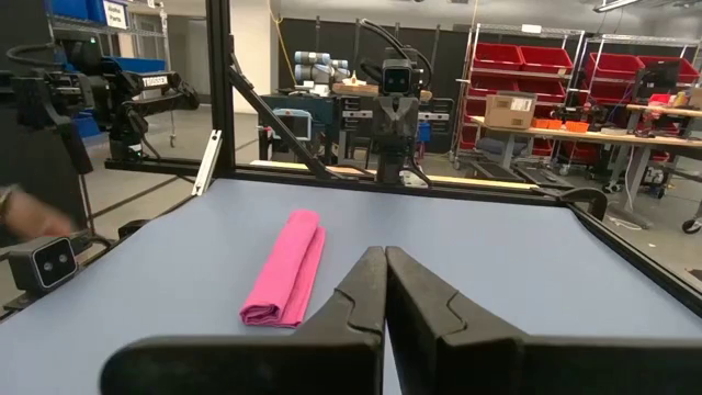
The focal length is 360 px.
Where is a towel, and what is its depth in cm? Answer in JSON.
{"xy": [274, 307], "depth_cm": 35.1}
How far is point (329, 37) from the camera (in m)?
3.670
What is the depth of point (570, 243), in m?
0.569
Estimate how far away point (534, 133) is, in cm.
238.7
